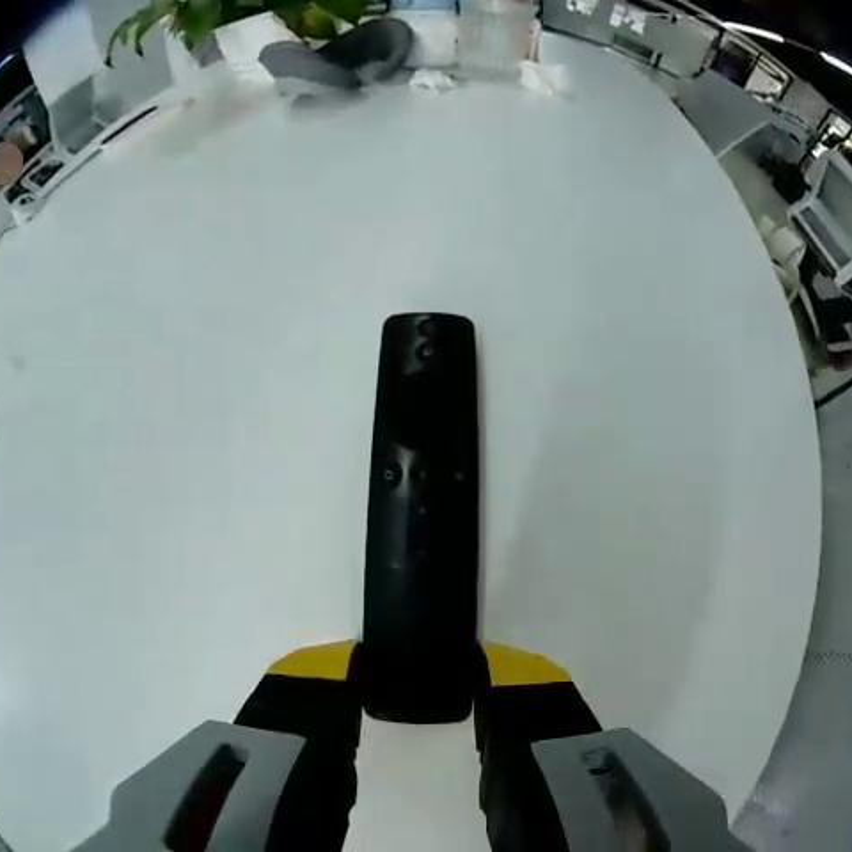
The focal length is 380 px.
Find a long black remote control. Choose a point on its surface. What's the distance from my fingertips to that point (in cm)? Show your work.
Where the fingertips would meet: at (414, 602), depth ≈ 12.4 cm
Long black remote control: at (414, 661), depth ≈ 10.0 cm
Ahead = object depth − fingertip depth = 10.0 − 12.4 = -2.4 cm
Right of the fingertips ≈ 0.0 cm
Down from the fingertips ≈ 1.0 cm
Distance = √(ahead² + right² + down²) = √((-2.4)² + 0.0² + 1.0²) = 2.6 cm
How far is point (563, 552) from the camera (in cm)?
13.1
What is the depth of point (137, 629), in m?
0.117
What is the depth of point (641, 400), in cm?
14.8
